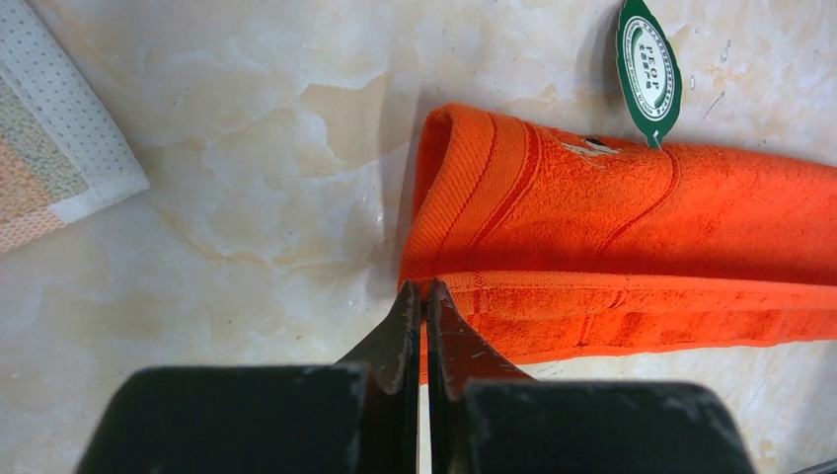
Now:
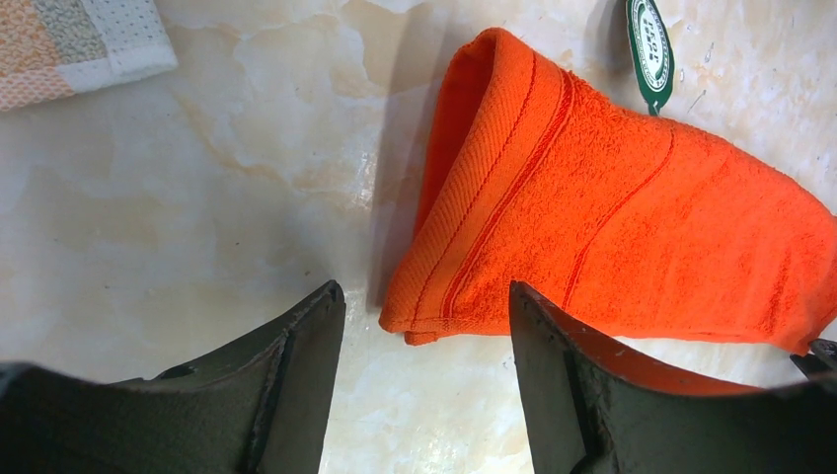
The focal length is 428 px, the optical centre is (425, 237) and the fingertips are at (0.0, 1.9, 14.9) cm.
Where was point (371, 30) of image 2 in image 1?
[332, 111]
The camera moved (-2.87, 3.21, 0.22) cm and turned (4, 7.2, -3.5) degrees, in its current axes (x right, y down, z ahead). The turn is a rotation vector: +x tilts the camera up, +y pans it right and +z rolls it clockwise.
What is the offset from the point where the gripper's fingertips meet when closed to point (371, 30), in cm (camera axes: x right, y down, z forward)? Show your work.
Same point in image 1: (332, 111)
Lens distortion: small
Without the rotation = (332, 111) rotated by (-4, -7.2, 3.5) degrees = (283, 132)
Parallax in y = 132 - 30 = 102 px
Pixels from centre = 132 - 237 = -105 px
Depth = (focal length · move down - pixels from centre · move ahead) / parallax = (428 · 3.21 - (-105) · 0.22) / 102 = (1373.88 - (-23.1)) / 102 = 1396.98 / 102 = 13.7 cm
Right of the camera = (x - centre x) · depth / focal length = (371 - 425) · 13.7 / 428 = -1.7 cm
Down from the camera = (y - centre y) · depth / focal length = (30 - 237) · 13.7 / 428 = -6.6 cm
Offset = (right, down, depth) - fingertips = (-1.7, -6.6, 13.7) - (0.0, 1.9, 14.9) = (-1.7, -8.5, -1.2) cm
Is that point where the fingertips would close? no
